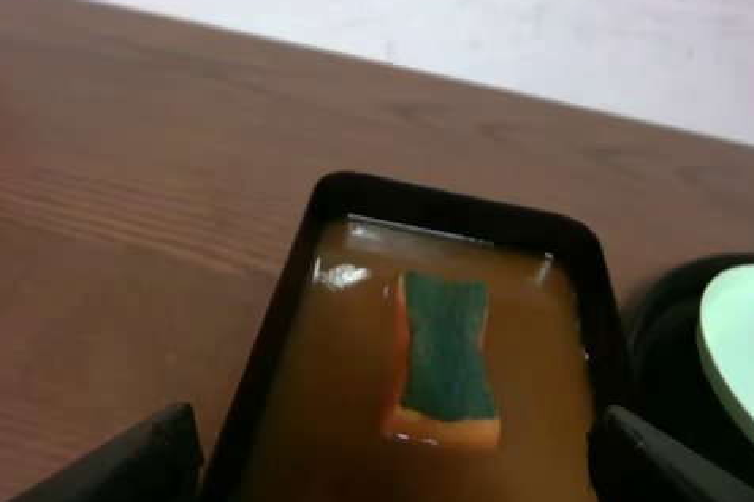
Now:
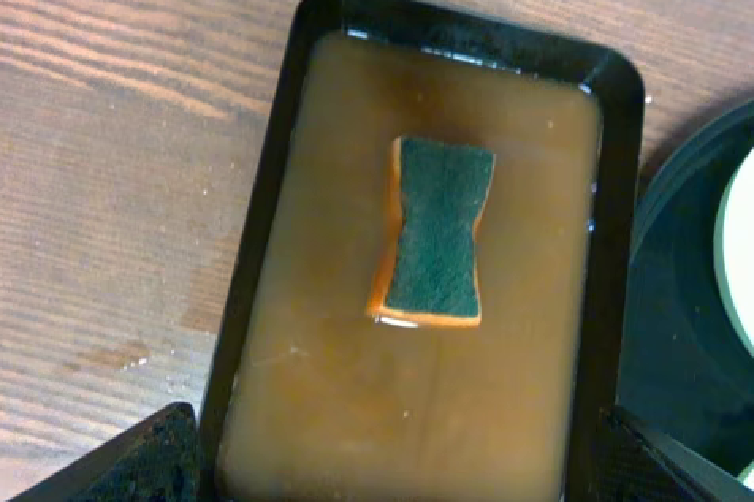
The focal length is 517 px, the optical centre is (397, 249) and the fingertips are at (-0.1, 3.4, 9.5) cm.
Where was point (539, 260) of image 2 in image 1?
[545, 386]
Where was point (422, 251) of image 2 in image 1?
[433, 359]
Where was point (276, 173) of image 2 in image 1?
[289, 307]
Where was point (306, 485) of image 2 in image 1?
out of view
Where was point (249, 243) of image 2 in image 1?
[258, 361]
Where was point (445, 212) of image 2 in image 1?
[450, 329]
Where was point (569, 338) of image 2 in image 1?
[585, 452]
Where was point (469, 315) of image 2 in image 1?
[488, 416]
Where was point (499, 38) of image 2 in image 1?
[477, 217]
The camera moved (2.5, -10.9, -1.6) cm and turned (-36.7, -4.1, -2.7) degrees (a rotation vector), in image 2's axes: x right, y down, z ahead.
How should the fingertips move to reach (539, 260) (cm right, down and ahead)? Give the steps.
Match in image 1: (545, 386)
Lens distortion: small
Without the rotation = (545, 386) rotated by (36.7, 4.1, 2.7) degrees = (595, 49)
Parallax in y = 49 - 260 = -211 px
Pixels from centre = 49 - 249 = -200 px
Depth = (focal length * move down - pixels from centre * move ahead) / parallax = (517 * (-10.9) - (-200) * (-1.6)) / (-211) = (-5635.3 - 320) / (-211) = -5955.3 / (-211) = 28.2 cm
Right of the camera = (x - centre x) * depth / focal length = (539 - 397) * 28.2 / 517 = 7.7 cm
Down from the camera = (y - centre y) * depth / focal length = (260 - 249) * 28.2 / 517 = 0.6 cm
Offset = (right, down, depth) - fingertips = (7.7, 0.6, 28.2) - (-0.1, 3.4, 9.5) = (7.8, -2.8, 18.7) cm
If I closed now, would that point be between the fingertips? no
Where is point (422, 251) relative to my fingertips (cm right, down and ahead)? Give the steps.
Match in image 1: (433, 359)
Lens distortion: small
Without the rotation = (433, 359) rotated by (36.7, 4.1, 2.7) degrees = (479, 14)
Parallax in y = 14 - 251 = -237 px
Pixels from centre = 14 - 249 = -235 px
Depth = (focal length * move down - pixels from centre * move ahead) / parallax = (517 * (-10.9) - (-235) * (-1.6)) / (-237) = (-5635.3 - 376) / (-237) = -6011.3 / (-237) = 25.4 cm
Right of the camera = (x - centre x) * depth / focal length = (422 - 397) * 25.4 / 517 = 1.2 cm
Down from the camera = (y - centre y) * depth / focal length = (251 - 249) * 25.4 / 517 = 0.1 cm
Offset = (right, down, depth) - fingertips = (1.2, 0.1, 25.4) - (-0.1, 3.4, 9.5) = (1.3, -3.3, 15.9) cm
If I closed now, would that point be between the fingertips? no
